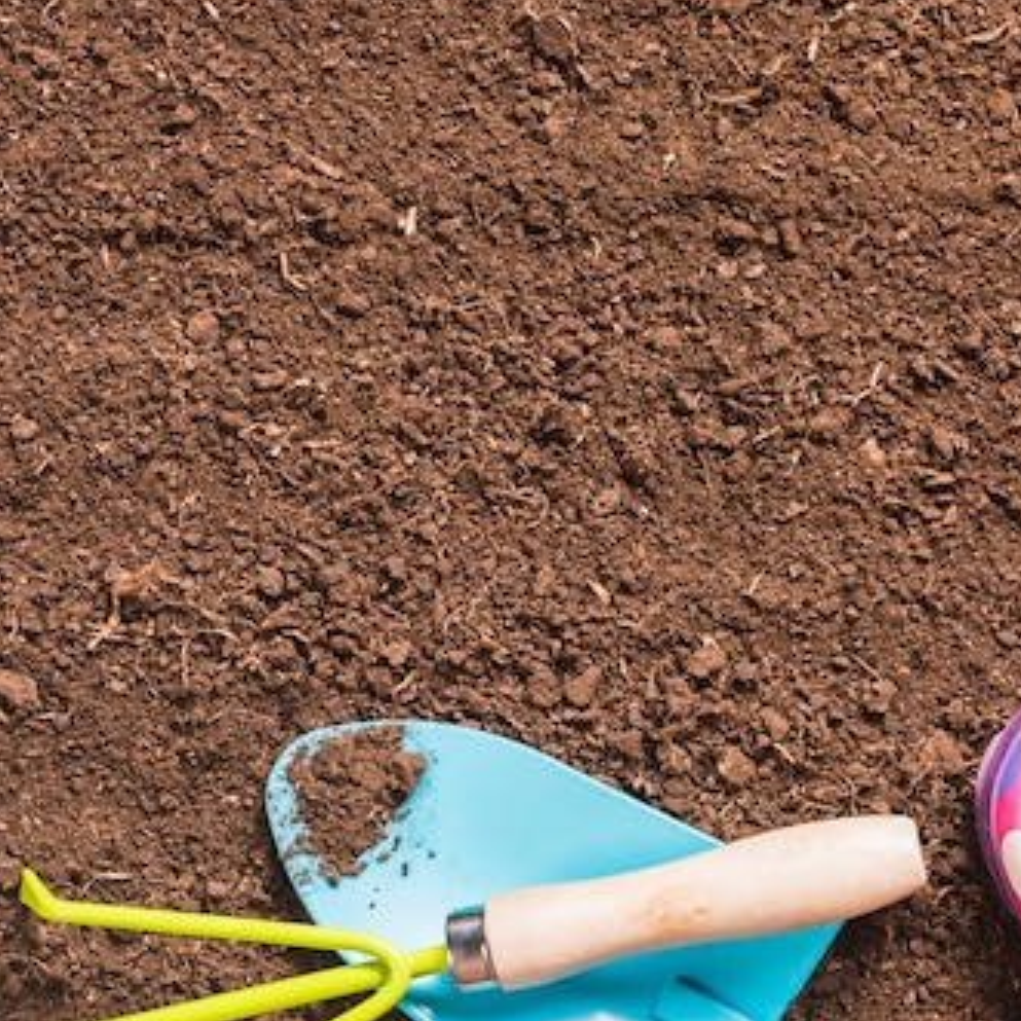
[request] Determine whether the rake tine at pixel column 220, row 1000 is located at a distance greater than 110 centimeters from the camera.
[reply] no
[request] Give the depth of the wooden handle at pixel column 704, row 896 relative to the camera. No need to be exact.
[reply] The depth is 72 centimeters.
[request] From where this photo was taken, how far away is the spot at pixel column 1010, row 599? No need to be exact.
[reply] I'd estimate 77 centimeters.
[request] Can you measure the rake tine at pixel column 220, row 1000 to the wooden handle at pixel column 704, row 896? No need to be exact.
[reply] I get 12 centimeters.
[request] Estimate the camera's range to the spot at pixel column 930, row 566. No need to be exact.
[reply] 77 centimeters.
